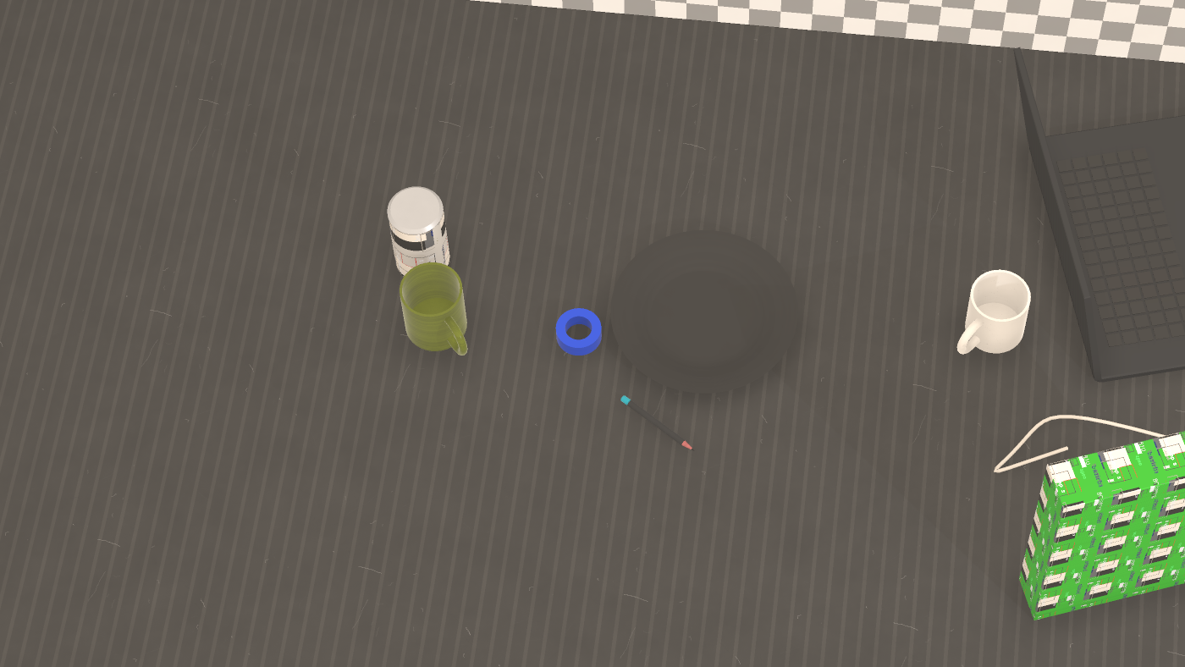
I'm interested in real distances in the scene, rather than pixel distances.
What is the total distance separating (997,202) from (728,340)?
0.382m

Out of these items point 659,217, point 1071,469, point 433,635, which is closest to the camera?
point 1071,469

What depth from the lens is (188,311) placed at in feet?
11.475

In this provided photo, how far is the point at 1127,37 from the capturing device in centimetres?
390.7

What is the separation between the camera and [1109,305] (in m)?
3.452

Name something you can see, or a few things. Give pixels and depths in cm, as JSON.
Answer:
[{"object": "can", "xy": [417, 228], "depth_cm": 340.3}]

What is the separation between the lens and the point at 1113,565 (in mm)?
3187

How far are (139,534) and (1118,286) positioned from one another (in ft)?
3.910

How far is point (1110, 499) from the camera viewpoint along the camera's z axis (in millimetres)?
3028

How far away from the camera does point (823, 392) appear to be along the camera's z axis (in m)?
3.421

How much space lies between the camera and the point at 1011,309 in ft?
11.364

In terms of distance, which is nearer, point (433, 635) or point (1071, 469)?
point (1071, 469)

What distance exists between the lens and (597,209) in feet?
11.653

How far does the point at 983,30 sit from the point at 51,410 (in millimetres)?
1367

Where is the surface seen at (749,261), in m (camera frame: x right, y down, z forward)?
(0.189, -0.087, 3.495)

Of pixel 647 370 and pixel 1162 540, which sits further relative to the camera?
pixel 647 370

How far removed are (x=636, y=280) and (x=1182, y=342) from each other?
65.1cm

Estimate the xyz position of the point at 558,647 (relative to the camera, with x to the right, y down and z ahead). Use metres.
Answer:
(-0.039, 0.353, 3.273)
